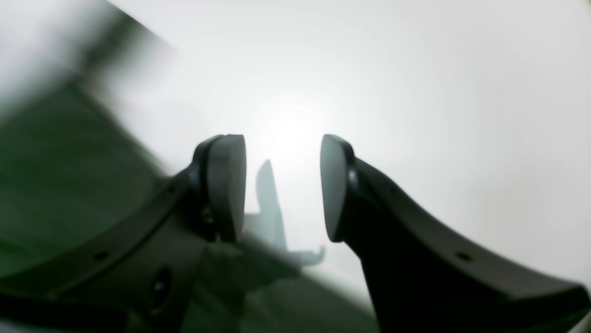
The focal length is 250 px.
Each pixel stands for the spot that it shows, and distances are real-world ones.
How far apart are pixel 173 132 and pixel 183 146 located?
0.038 feet

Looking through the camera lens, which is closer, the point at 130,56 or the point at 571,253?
the point at 130,56

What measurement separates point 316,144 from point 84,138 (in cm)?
16.0

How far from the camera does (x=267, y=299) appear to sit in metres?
0.201

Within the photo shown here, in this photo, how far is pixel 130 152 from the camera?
17.3 centimetres

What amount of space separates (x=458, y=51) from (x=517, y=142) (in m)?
0.107

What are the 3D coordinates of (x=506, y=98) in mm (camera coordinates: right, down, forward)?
(198, -65, 236)

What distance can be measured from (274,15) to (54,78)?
153 mm

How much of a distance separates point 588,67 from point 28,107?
0.490m

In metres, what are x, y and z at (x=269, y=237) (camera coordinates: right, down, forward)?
(-0.021, 0.055, 0.198)

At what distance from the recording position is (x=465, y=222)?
0.774 ft

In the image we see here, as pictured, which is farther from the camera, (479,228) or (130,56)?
(479,228)

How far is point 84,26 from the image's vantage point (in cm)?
16.3

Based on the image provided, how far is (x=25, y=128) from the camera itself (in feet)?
0.519

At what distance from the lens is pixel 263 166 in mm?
193

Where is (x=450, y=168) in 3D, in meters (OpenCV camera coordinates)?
(0.140, 0.002, 0.228)

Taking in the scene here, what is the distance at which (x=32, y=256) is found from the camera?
0.534 ft

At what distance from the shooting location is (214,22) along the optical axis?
0.598 feet

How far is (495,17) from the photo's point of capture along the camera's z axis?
229 millimetres

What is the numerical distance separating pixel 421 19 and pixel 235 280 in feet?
0.864

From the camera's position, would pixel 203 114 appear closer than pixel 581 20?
Yes
